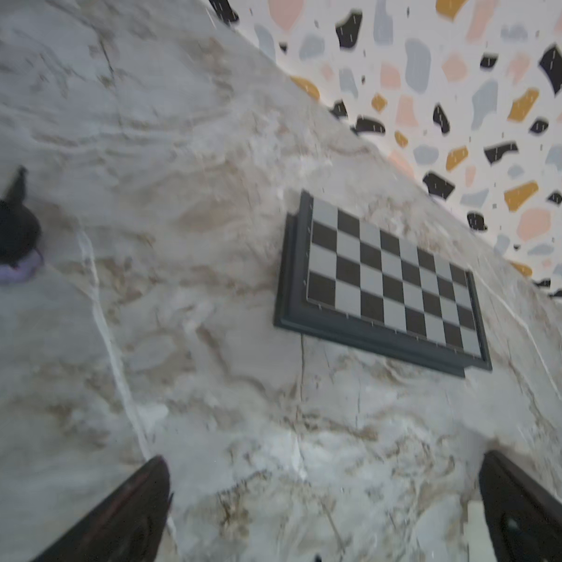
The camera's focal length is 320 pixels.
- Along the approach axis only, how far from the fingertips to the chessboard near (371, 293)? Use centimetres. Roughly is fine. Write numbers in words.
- twenty centimetres
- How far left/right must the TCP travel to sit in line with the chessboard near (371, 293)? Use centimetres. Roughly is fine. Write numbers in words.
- right: five centimetres
